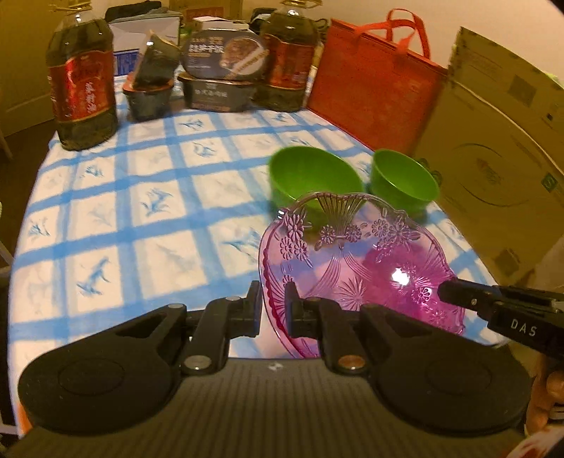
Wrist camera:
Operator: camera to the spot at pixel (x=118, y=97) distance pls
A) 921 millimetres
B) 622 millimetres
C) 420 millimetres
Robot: B)
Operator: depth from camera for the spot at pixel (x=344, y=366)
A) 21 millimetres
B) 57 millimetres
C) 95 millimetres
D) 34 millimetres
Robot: B)
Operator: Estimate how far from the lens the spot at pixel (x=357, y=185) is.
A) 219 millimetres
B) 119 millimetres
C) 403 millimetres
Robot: C)
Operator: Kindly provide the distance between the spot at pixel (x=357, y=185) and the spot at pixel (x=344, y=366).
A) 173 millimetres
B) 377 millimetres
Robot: B)
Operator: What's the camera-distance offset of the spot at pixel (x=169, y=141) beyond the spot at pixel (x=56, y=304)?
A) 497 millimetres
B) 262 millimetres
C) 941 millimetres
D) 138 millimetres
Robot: B)
